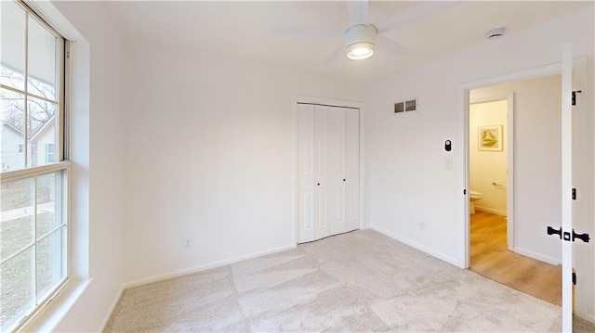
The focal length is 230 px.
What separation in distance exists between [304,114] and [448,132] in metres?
1.80

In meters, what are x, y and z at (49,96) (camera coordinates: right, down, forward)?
(-1.42, -0.40, 1.34)

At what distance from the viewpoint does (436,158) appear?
293cm

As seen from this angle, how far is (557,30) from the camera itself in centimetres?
197

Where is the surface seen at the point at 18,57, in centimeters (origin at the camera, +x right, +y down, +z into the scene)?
(-129, -50, 108)

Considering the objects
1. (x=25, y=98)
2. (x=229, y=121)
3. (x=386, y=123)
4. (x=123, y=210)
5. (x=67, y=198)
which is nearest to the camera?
(x=25, y=98)

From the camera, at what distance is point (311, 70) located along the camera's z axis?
3.17 m

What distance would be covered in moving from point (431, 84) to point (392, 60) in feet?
1.97

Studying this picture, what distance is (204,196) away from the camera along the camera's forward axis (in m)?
2.62

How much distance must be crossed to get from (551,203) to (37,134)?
4.64 meters

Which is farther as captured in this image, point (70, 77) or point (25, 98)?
point (70, 77)

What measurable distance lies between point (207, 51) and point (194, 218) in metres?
1.83

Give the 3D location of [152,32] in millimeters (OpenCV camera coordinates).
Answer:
(-1341, -1234, 2158)

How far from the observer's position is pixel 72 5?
1.32m

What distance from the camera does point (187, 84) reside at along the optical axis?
2.50m

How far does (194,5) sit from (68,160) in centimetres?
138

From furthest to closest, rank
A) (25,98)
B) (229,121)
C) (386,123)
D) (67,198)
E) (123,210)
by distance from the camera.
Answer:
(386,123), (229,121), (123,210), (67,198), (25,98)

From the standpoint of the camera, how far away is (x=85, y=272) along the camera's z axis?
4.98 ft

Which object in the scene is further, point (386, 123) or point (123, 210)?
point (386, 123)

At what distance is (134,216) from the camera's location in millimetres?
2311

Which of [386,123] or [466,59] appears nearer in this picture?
[466,59]

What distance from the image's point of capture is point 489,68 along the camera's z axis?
7.86 feet

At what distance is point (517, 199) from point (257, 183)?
3.34 metres
